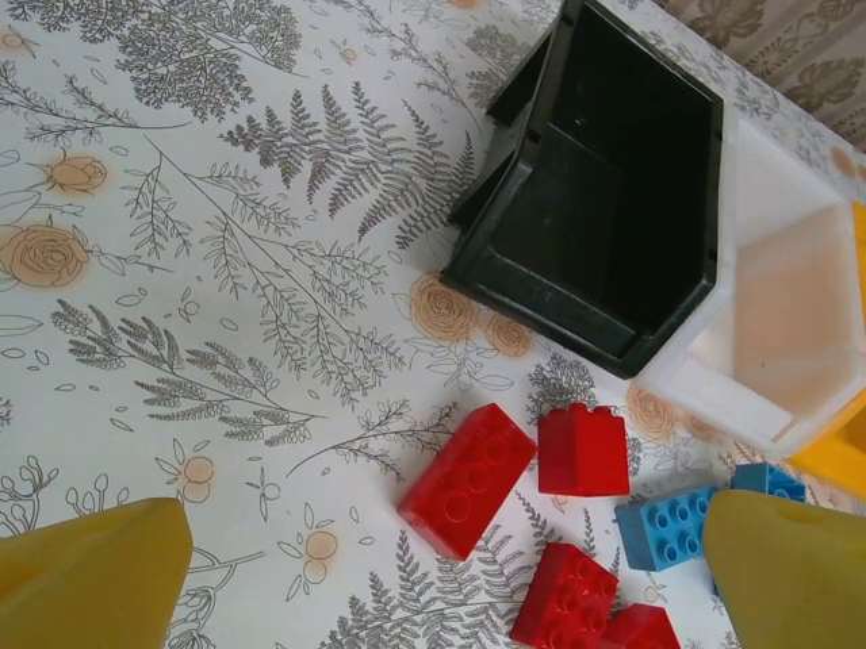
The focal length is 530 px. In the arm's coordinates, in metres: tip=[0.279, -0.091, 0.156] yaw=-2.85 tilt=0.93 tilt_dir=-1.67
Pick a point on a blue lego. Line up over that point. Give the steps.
Blue lego: pixel (663, 527)
Spot straight below the gripper: (286, 530)
Gap right in the image: about 0.185 m
Gap up in the image: about 0.000 m
Image right, in the arm's axes = (cos(yaw), sin(yaw)) = (cos(-2.85), sin(-2.85)) = (-0.958, -0.287)
Image up, in the arm's axes = (-sin(yaw), cos(yaw)) = (0.287, -0.958)
Move = gap right * image right + gap up * image up = 0.185 * (-0.958, -0.287) + 0.000 * (0.287, -0.958) = (-0.177, -0.053) m
New position = tip + move = (0.279, -0.091) + (-0.177, -0.053) = (0.102, -0.144) m
Distance to move = sqrt((-0.177)^2 + (-0.053)^2) = 0.185 m
Lined up before moving (within 0.02 m)? 0.185 >= 0.02, so no
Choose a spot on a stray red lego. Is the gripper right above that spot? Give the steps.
Stray red lego: pixel (573, 591)
Spot straight below the gripper: (286, 530)
Gap right in the image: about 0.127 m
Gap up in the image: about -0.027 m
Image right, in the arm's axes = (cos(yaw), sin(yaw)) = (cos(-2.85), sin(-2.85)) = (-0.958, -0.287)
Image up, in the arm's axes = (-sin(yaw), cos(yaw)) = (0.287, -0.958)
Move = gap right * image right + gap up * image up = 0.127 * (-0.958, -0.287) + (-0.027) * (0.287, -0.958) = (-0.129, -0.011) m
New position = tip + move = (0.279, -0.091) + (-0.129, -0.011) = (0.150, -0.102) m
Distance to move = sqrt((-0.129)^2 + (-0.011)^2) = 0.129 m
Lined up (within 0.02 m)? 0.129 >= 0.02, so no
